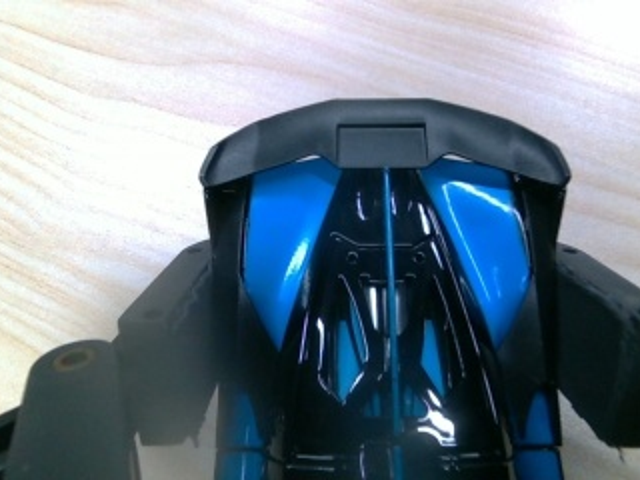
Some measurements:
Of the spot at (x=105, y=117) and the spot at (x=267, y=221), nearest the camera position is the spot at (x=267, y=221).
The straight-line distance between the spot at (x=367, y=445) and the toy car near (x=385, y=291) is 26 millimeters.
Along the camera's viewing axis, the toy car near (x=385, y=291) is 75 millimeters out.
The spot at (x=367, y=445) has a depth from the camera of 72 millimeters.
Comparing how far the spot at (x=619, y=397) and the spot at (x=181, y=187) are from the camera, the nearer is the spot at (x=619, y=397).
Along the camera's viewing axis, the spot at (x=455, y=213) is 75 millimeters out.
The depth at the spot at (x=575, y=305) is 73 millimeters.
The spot at (x=267, y=221) and the spot at (x=619, y=397) sit about 63 millimeters from each other.
